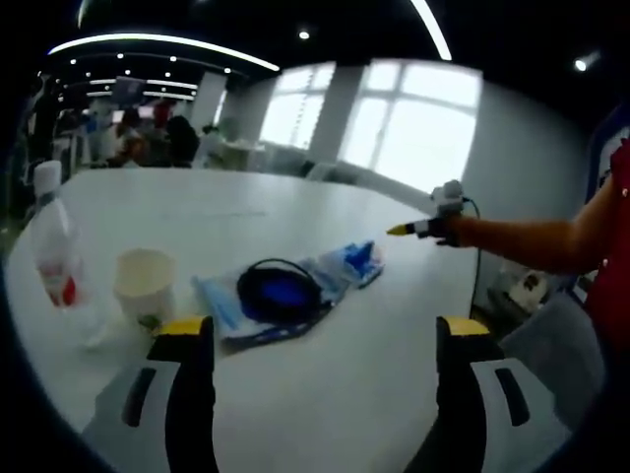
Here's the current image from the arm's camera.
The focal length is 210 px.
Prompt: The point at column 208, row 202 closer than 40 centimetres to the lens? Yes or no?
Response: No.

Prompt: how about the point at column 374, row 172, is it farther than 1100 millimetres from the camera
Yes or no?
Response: Yes.

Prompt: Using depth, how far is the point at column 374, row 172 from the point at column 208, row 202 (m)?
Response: It's about 2.404 metres.

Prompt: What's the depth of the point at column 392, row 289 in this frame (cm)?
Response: 39.4 centimetres.

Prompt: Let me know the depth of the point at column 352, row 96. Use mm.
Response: Roughly 2619 millimetres.

